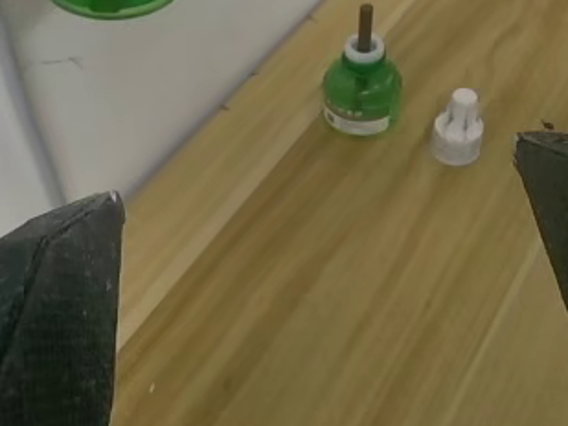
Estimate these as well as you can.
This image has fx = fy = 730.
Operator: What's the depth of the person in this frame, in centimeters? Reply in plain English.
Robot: No person in view, so I can't say.
Operator: Are the camera and the small white cap less than 88 centimeters apart? Answer yes or no.
Robot: yes
